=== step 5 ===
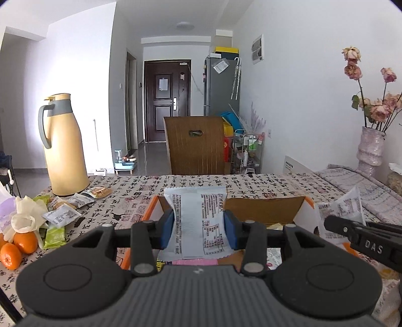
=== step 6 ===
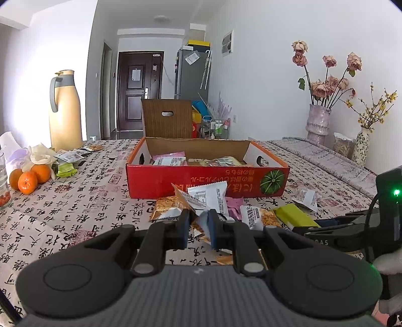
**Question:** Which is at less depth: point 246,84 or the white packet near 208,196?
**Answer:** white packet near 208,196

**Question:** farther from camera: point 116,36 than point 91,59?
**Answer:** Yes.

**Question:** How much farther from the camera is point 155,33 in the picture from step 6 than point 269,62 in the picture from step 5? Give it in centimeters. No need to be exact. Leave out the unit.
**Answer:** 192

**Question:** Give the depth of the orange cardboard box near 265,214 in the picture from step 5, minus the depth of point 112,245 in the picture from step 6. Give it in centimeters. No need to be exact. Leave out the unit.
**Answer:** 31

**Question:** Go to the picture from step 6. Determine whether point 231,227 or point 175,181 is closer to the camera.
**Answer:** point 231,227

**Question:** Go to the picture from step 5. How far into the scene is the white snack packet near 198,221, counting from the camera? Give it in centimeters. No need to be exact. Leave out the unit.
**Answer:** 13

